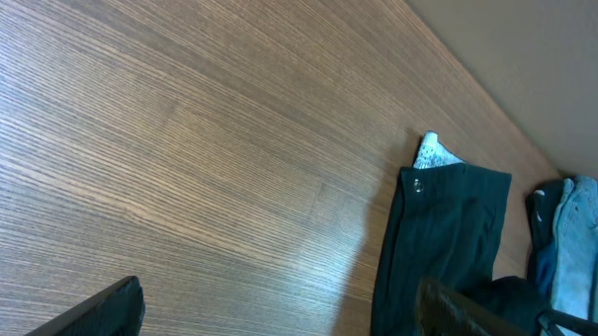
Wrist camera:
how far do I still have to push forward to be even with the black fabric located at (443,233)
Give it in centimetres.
28.4 centimetres

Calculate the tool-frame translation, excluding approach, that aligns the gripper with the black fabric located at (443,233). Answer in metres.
right: 0.216 metres, down: 0.183 metres

